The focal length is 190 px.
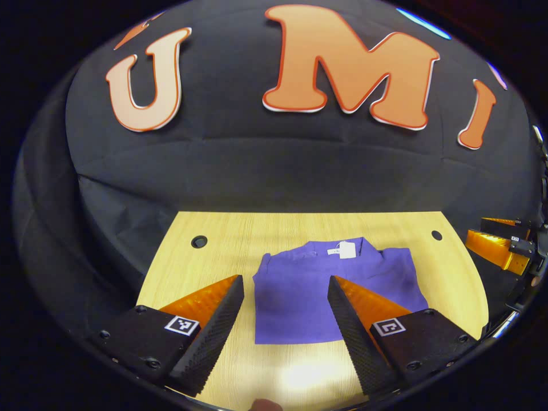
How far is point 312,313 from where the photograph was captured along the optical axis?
1.122 feet

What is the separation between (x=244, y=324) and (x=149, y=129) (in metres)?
0.622

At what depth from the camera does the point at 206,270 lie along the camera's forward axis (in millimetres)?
473

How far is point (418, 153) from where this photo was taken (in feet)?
1.251

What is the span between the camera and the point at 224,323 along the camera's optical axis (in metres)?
0.090

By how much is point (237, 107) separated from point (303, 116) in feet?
0.509

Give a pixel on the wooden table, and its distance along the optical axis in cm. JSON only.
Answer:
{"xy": [216, 268], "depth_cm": 48.0}

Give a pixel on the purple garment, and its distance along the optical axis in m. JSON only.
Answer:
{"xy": [313, 291], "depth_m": 0.394}

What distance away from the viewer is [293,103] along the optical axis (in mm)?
344

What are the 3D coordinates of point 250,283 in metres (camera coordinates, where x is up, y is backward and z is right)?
(-0.230, -0.435, -0.063)

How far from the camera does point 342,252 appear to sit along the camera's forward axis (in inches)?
19.26

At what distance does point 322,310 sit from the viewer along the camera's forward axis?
346 millimetres

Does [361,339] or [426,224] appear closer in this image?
[361,339]

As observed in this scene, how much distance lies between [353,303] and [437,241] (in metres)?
0.673

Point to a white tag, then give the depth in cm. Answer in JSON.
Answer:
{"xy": [346, 250], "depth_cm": 49.1}

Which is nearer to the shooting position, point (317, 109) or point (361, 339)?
point (361, 339)

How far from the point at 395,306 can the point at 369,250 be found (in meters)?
0.455

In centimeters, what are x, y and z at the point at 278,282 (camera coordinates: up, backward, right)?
(-22.2, -42.4, 0.9)

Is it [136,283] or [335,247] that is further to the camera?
[136,283]

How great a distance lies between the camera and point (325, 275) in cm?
43.1
